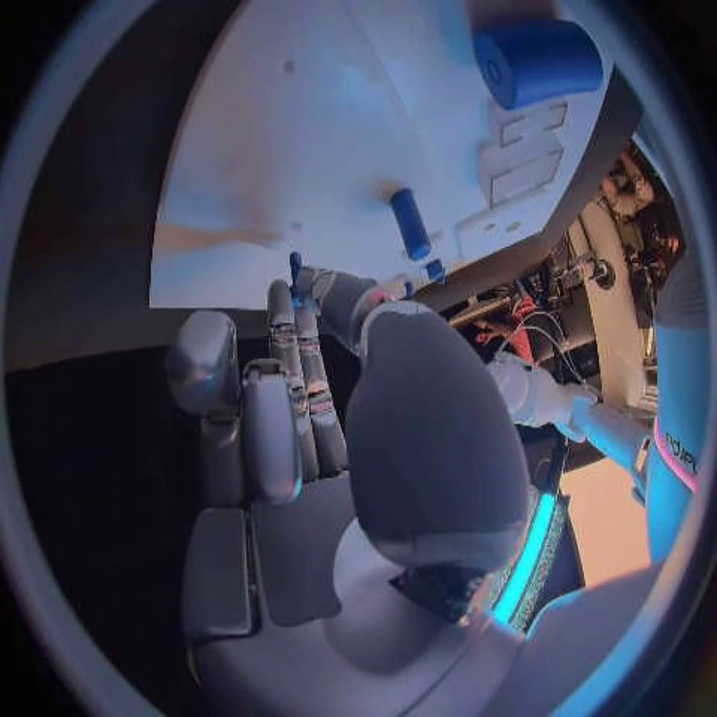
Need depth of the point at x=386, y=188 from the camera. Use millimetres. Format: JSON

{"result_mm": 125}

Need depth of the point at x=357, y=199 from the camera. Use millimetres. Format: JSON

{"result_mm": 128}

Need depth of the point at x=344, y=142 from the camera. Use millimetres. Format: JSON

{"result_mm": 85}

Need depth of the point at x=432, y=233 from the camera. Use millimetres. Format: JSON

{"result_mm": 194}

